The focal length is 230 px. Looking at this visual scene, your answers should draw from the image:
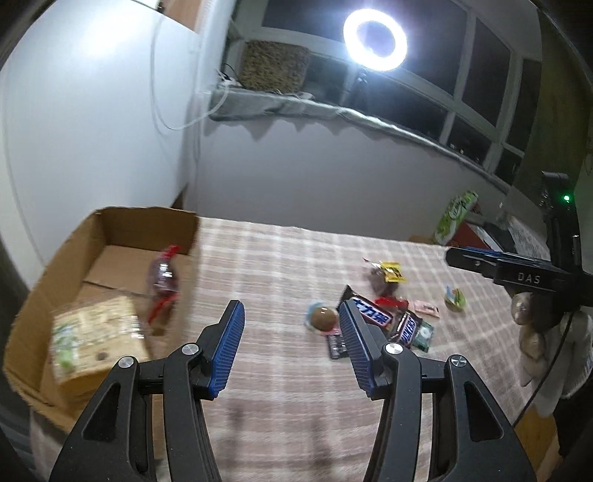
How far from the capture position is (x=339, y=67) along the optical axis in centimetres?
104.4

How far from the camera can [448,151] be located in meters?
0.71

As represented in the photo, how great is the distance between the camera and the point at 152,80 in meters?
0.30

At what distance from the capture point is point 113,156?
26.7 cm

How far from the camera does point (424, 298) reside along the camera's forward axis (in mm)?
303

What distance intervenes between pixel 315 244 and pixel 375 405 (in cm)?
24.8

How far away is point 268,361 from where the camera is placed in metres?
0.20

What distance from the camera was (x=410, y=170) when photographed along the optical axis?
75.4cm

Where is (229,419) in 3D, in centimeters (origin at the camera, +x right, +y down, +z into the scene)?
(-5.1, 14.2, 14.1)

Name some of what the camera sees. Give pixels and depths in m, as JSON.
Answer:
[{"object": "pink wrapper", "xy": [426, 307], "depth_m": 0.282}, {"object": "small green-white sweet", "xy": [454, 299], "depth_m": 0.287}, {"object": "checked tablecloth", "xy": [282, 259], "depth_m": 0.313}, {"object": "green bag", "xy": [456, 215], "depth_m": 0.822}, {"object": "round brown sweet", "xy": [321, 319], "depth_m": 0.232}, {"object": "red-tied sweet bag", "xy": [162, 281], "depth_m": 0.189}]

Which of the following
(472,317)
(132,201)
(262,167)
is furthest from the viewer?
(262,167)

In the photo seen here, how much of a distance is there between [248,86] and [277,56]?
25.8cm

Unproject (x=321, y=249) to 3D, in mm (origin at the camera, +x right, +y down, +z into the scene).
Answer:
(45, 5, 348)

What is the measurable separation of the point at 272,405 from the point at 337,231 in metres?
0.79

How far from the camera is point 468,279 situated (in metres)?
0.37

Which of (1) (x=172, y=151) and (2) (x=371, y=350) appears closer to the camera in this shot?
(2) (x=371, y=350)

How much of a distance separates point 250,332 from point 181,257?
0.443 ft

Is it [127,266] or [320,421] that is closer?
[320,421]
